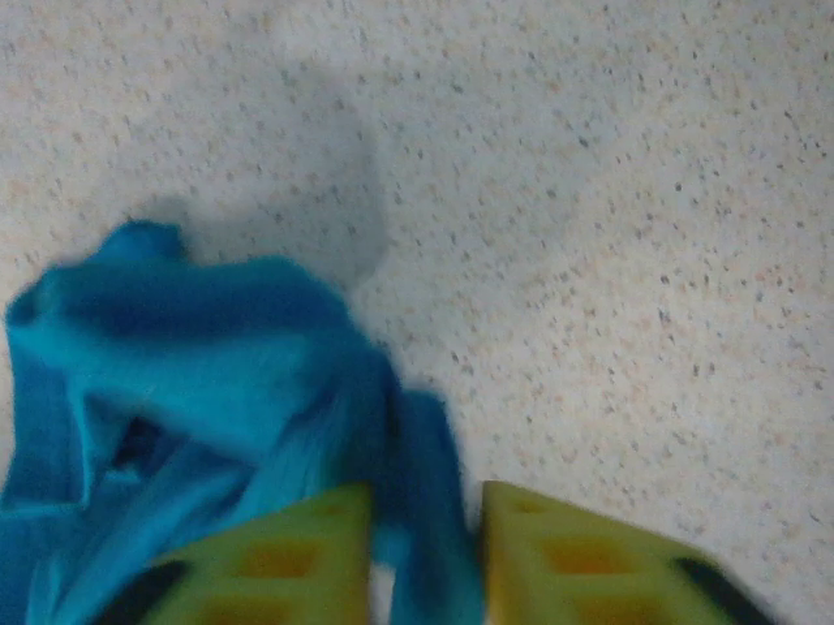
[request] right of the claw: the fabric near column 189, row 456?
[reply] No.
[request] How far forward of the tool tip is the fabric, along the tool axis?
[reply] 6.2 cm.
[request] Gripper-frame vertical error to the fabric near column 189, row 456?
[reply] Down by 4.4 cm.
